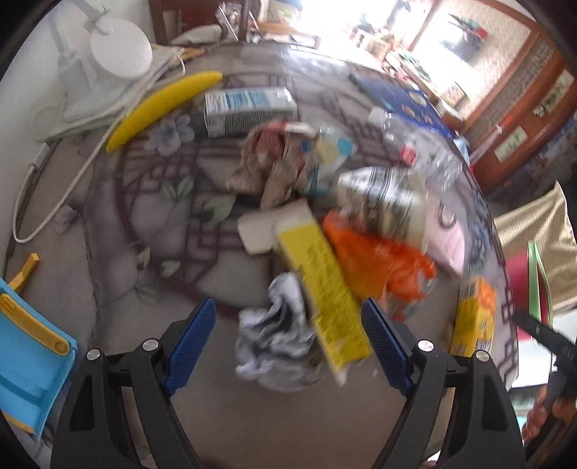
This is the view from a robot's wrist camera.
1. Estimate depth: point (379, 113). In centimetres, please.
29.7 centimetres
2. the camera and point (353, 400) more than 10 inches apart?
No
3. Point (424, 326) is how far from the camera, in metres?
0.200 metres
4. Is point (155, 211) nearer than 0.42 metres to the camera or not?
Yes
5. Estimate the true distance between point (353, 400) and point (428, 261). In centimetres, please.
13.9 centimetres
